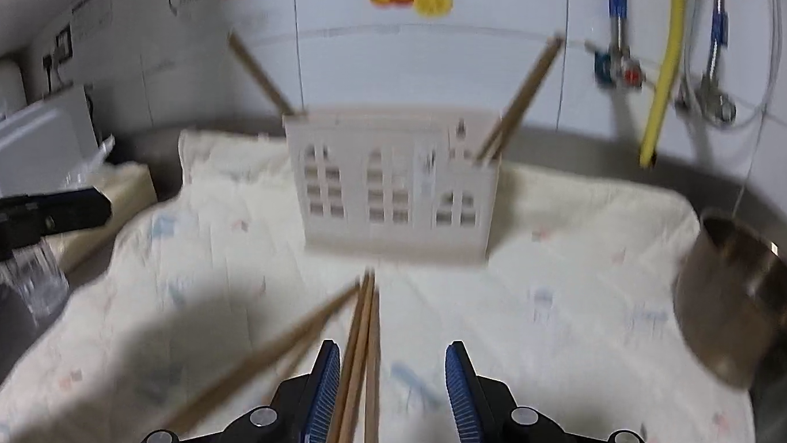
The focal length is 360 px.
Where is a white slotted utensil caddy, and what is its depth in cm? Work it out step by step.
Pixel: (396, 188)
Edge pixels: (295, 186), (497, 186)
Span in pixels = 497 − 295 = 202 px
Real span ≈ 18.8 cm
Distance from the camera = focal length × real span ÷ span in pixels = 360 × 18.8 ÷ 202 = 33.5 cm
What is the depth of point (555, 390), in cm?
22.5
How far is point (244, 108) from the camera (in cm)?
46.2
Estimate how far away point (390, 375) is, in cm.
24.7
